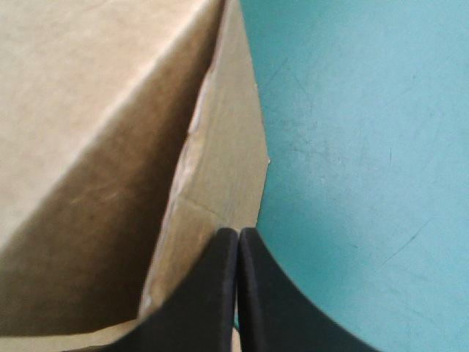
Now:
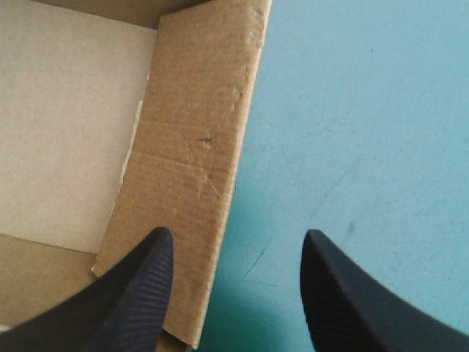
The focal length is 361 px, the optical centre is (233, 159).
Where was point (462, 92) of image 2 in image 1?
out of view
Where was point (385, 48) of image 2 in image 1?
out of view
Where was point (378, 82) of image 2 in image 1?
out of view
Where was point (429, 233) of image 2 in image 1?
out of view
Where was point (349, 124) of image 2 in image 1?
out of view
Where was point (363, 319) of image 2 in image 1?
on the gripper
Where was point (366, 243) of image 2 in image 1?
out of view
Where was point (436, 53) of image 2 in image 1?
out of view
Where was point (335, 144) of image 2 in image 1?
out of view
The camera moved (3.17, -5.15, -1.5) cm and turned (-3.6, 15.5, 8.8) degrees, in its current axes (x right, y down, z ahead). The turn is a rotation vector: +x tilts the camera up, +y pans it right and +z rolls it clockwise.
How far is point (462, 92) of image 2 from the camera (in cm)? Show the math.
In image 1: out of view, so can't triangulate
Estimated depth ≈ 29.2 cm
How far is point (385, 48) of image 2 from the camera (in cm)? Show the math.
In image 1: out of view, so can't triangulate
Estimated depth ≈ 29.1 cm
